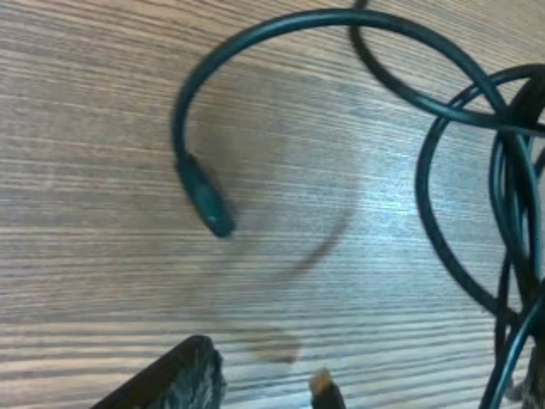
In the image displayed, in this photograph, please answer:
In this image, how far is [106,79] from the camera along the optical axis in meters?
0.237

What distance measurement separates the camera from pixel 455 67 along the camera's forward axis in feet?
1.043

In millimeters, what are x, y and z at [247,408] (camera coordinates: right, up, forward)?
(-11, -103, 293)

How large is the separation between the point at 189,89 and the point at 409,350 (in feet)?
0.669

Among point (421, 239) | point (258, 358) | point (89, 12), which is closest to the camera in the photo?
point (89, 12)

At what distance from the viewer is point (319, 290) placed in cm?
30.0

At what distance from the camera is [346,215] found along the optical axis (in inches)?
11.81

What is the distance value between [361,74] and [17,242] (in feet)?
0.574

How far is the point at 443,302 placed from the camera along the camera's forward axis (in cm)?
34.4

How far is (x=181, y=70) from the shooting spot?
0.249 metres

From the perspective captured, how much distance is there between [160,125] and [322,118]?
0.081m

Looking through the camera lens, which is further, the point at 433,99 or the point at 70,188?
the point at 433,99

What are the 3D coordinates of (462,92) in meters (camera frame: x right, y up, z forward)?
(0.116, 0.068, 0.322)

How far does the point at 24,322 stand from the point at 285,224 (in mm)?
117

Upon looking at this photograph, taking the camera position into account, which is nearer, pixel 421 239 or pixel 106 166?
pixel 106 166

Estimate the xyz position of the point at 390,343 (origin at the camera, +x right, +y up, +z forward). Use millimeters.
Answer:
(71, -83, 328)

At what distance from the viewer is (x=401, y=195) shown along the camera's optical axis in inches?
12.36

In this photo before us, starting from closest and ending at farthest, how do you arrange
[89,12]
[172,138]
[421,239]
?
[89,12]
[172,138]
[421,239]

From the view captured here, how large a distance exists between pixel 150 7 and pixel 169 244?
0.335 ft

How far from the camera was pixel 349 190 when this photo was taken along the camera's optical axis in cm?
29.8

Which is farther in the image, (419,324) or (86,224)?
(419,324)

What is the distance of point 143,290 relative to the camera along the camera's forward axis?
259mm

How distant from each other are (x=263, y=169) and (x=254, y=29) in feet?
0.216
